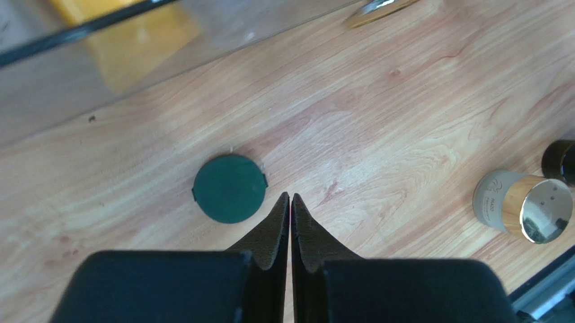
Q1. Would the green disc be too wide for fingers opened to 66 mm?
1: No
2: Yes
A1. 1

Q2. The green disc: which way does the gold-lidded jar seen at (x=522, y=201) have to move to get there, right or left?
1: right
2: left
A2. 2

